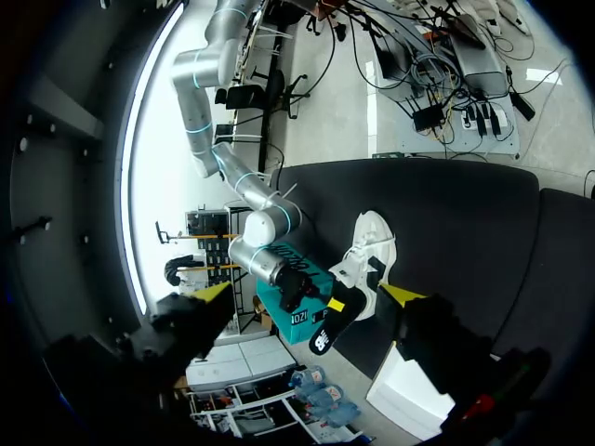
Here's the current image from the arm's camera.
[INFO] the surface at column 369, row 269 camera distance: 431 mm
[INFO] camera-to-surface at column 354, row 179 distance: 571 mm
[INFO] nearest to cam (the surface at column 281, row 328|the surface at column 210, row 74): the surface at column 210, row 74
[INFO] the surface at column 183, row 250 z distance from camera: 2899 mm
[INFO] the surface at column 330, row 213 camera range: 678 mm
